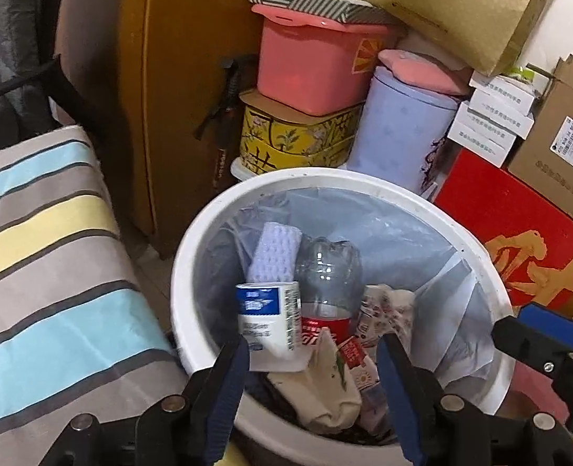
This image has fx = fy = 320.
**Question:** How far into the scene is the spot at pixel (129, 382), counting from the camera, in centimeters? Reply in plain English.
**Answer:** Its depth is about 13.4 cm.

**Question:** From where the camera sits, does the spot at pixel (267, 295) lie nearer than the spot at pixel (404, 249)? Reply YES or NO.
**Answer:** YES

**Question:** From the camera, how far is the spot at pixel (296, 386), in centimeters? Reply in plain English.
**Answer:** Estimated at 19.7 cm.

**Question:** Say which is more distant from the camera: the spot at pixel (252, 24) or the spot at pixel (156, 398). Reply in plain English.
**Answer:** That would be the spot at pixel (252, 24).

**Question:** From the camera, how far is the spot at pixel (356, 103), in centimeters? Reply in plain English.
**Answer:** Estimated at 67.1 cm.

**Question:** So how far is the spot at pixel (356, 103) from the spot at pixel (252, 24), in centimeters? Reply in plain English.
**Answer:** Around 28.7 cm, point to point.

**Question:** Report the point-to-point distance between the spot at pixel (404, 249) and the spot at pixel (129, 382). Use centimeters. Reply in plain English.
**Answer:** The distance is about 25.3 cm.

